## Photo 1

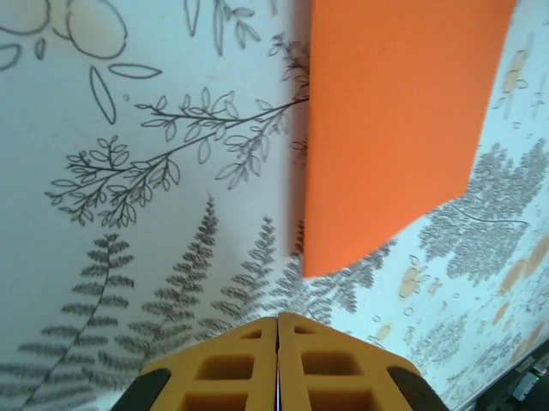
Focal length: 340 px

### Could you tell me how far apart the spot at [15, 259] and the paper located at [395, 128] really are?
10.0 cm.

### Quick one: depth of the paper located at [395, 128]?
10.3 cm.

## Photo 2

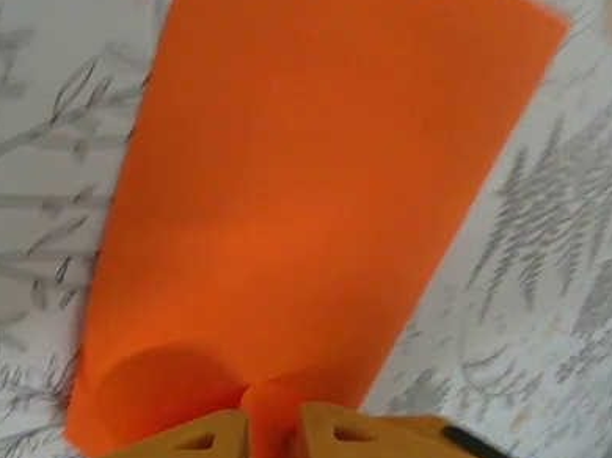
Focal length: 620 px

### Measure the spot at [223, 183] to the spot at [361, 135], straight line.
3.2 cm.

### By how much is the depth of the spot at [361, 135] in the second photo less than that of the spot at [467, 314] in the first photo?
9.4 cm.

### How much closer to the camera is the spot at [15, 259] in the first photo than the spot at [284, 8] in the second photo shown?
3.5 cm.

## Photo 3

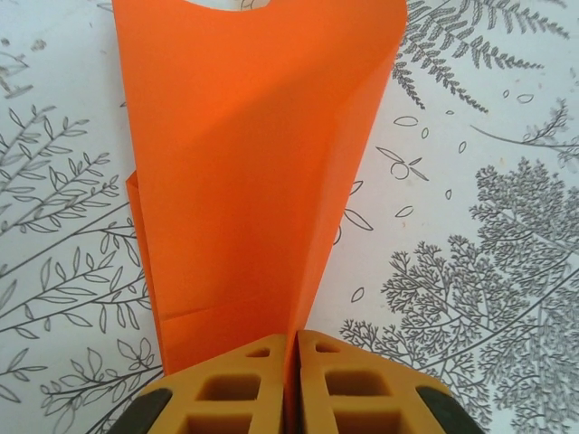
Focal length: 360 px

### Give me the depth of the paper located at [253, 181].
10.8 cm.

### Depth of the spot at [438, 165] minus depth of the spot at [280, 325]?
2.9 cm.

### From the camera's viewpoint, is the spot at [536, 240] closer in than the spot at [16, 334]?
No.

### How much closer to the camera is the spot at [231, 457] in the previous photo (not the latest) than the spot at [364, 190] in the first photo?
3.0 cm.

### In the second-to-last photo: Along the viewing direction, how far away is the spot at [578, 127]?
20.2 cm.

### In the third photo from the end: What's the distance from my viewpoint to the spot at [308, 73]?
8.1 cm.

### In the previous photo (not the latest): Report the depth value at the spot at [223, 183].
10.5 cm.

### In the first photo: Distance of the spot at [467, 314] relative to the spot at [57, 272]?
23.4 cm.

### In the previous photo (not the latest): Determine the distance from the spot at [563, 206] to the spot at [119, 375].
17.4 cm.

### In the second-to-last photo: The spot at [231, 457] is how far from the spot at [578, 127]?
17.0 cm.

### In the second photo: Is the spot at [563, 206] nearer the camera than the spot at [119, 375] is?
No.

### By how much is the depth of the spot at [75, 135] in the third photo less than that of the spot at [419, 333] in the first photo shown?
7.7 cm.

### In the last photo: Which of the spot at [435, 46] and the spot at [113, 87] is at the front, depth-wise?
The spot at [113, 87].

